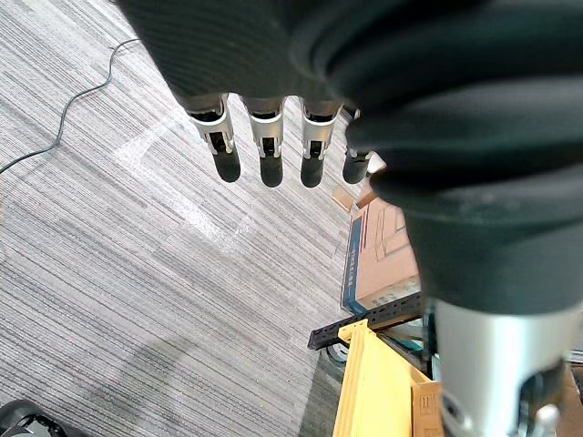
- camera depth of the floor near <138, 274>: 59.3 cm
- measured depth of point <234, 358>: 63.1 cm
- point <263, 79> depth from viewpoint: 7.6 cm
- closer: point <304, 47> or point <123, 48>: point <304, 47>
